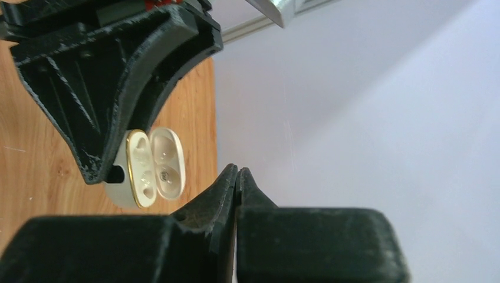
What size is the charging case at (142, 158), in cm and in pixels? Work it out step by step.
True size ≈ 5.2 cm
Opposite edges: (140, 130), (147, 207)
Size in pixels = √((147 − 140)² + (207 − 130)²) = 77 px
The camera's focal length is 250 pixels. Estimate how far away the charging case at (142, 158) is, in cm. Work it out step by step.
Distance = focal length × true size / size in pixels = 250 × 5.2 / 77 = 16.9 cm
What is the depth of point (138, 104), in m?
0.175
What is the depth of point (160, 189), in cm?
18.4
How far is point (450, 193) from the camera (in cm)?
52.1
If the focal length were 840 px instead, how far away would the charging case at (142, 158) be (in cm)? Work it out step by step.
Distance = focal length × true size / size in pixels = 840 × 5.2 / 77 = 56.7 cm
